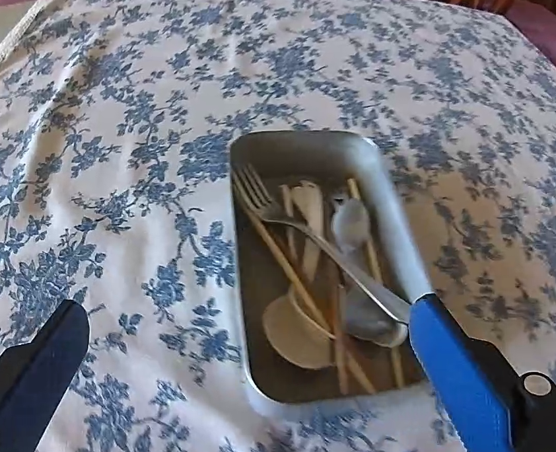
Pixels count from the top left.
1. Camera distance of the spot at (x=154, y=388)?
roughly 24.0 centimetres
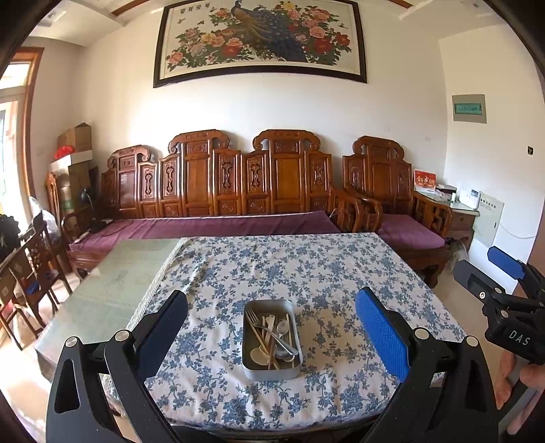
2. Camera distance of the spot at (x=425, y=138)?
roughly 148.7 centimetres
